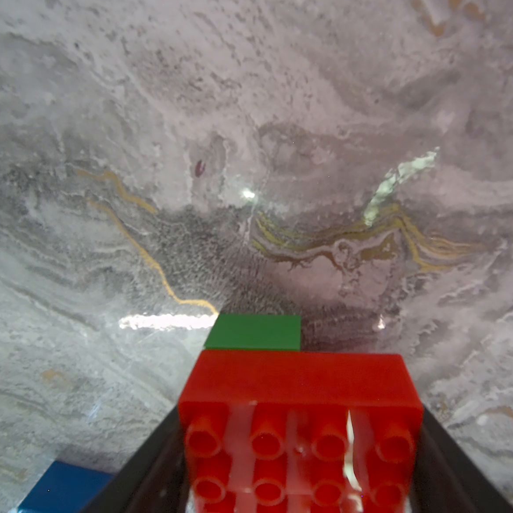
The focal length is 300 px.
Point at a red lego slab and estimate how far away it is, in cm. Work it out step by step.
Location: (302, 426)
Edge pixels: (184, 431), (418, 431)
Size in pixels = 418 - 184 = 234 px
True size ≈ 5.9 cm
Depth = focal length * true size / size in pixels = 300 * 5.9 / 234 = 7.6 cm
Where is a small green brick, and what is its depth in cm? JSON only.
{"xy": [241, 331], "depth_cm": 10.2}
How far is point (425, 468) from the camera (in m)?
0.071
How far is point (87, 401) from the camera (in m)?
0.128
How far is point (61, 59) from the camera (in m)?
0.090
